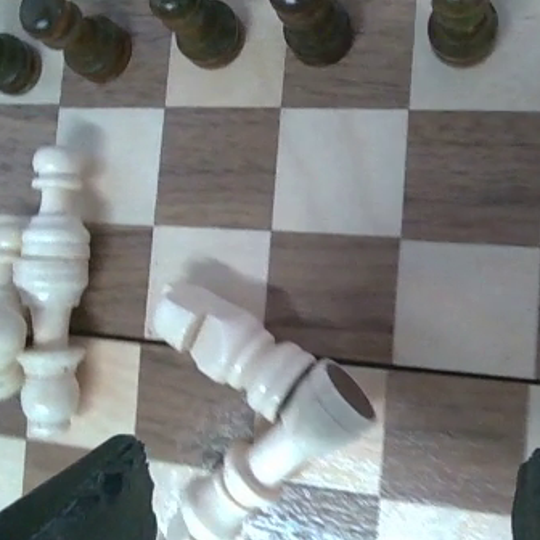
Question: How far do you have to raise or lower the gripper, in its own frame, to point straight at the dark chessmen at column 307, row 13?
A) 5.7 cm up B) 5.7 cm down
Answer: A)

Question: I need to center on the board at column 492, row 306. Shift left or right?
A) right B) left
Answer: A)

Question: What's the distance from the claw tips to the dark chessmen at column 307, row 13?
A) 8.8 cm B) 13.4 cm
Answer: A)

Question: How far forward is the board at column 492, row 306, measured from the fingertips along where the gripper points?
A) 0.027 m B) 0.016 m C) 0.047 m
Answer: C)

